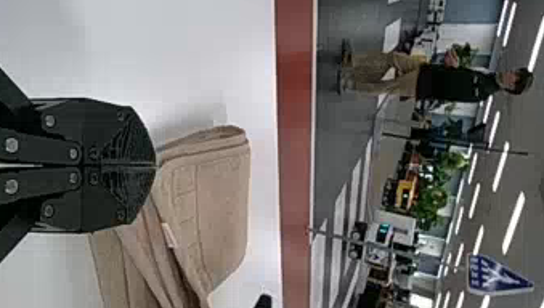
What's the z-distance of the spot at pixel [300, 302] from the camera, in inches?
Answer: Somewhere near 158.6 inches.
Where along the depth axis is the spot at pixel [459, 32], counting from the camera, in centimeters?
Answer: 1316.3 centimeters, roughly.
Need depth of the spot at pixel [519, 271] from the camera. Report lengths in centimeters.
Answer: I'd estimate 547.3 centimeters.
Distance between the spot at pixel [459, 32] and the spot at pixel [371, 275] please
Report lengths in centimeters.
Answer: That's roughly 990.7 centimeters.
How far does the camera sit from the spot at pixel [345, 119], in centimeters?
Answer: I'd estimate 457.5 centimeters.
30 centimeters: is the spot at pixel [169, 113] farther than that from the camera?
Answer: yes
